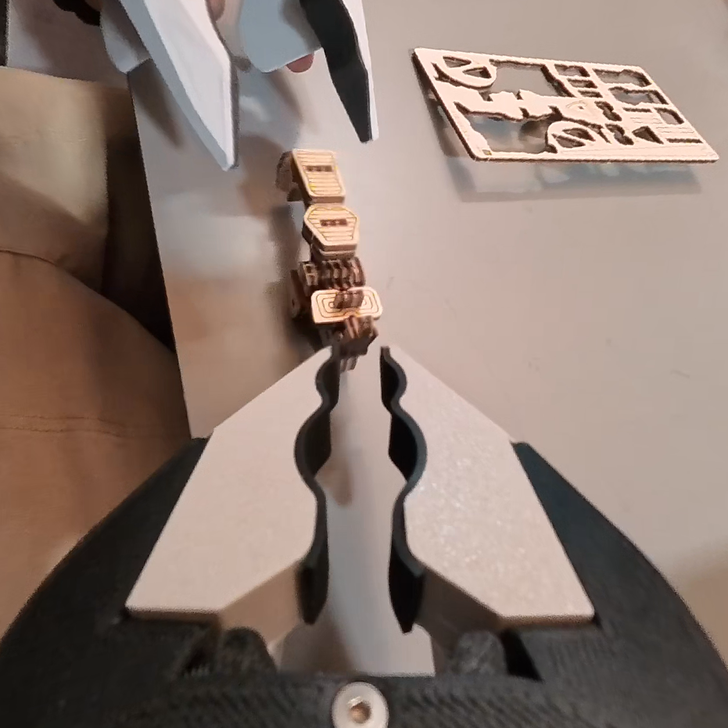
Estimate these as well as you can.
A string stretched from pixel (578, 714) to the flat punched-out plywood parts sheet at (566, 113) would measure 294 mm.
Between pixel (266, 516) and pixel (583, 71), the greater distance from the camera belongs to pixel (583, 71).
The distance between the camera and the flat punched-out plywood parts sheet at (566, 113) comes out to 268 mm.
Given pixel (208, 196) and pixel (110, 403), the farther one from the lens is pixel (110, 403).
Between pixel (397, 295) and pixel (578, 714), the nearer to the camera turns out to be pixel (578, 714).
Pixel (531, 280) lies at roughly 224 mm from the camera.
